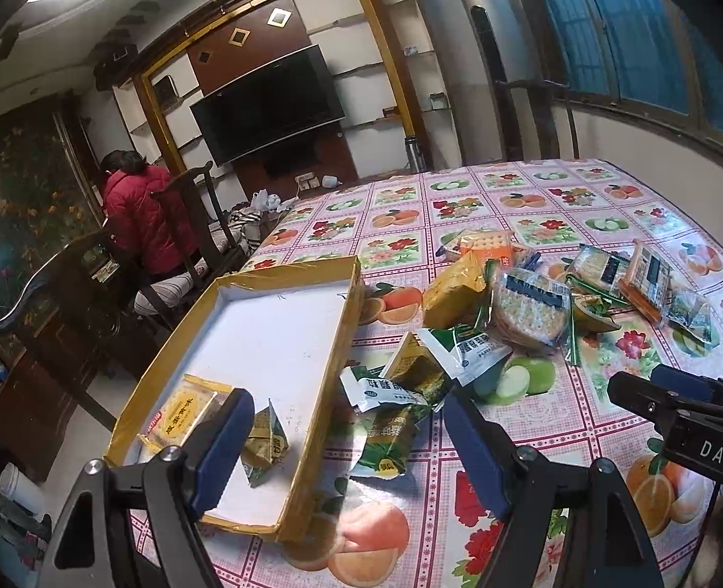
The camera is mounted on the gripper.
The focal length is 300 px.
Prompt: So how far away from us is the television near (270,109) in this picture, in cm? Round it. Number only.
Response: 198

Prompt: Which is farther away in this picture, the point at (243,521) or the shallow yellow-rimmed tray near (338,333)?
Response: shallow yellow-rimmed tray near (338,333)

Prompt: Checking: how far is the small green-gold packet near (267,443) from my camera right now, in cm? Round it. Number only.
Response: 18

